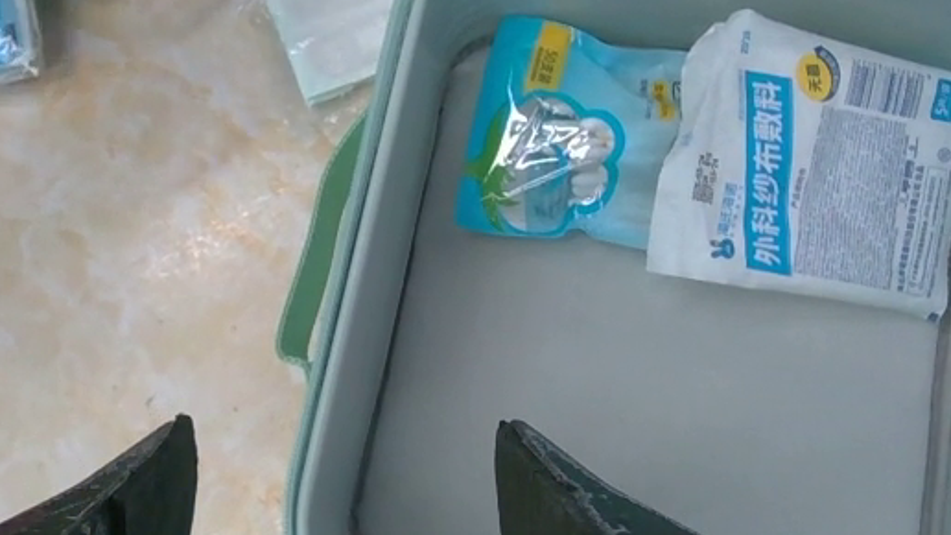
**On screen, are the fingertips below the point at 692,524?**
no

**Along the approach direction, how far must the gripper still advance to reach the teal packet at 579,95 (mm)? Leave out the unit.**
192

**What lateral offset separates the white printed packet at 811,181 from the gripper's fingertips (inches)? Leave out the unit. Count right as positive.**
6.6

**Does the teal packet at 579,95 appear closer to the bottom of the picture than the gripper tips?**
no

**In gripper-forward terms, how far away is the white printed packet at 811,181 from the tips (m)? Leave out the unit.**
0.146

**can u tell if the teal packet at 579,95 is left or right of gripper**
right

